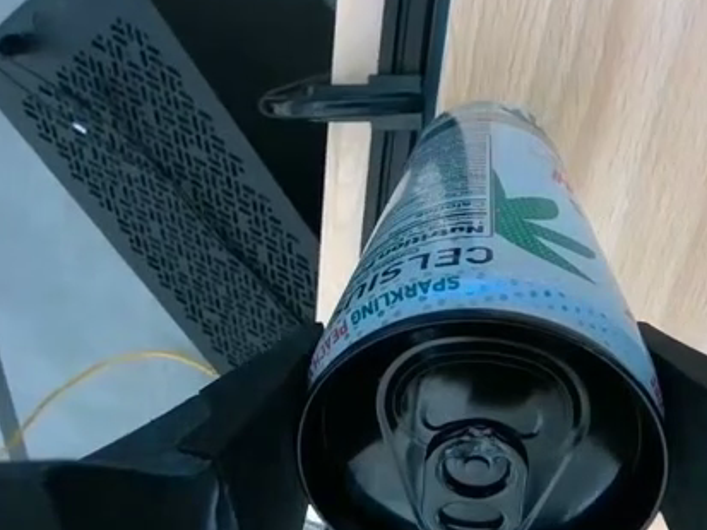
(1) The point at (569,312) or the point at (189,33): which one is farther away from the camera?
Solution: point at (189,33)
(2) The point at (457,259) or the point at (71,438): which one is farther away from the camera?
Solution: point at (71,438)
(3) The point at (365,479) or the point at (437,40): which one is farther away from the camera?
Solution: point at (437,40)
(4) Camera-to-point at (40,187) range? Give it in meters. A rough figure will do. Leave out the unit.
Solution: 1.49
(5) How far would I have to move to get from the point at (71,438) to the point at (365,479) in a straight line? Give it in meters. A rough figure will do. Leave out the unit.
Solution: 2.05
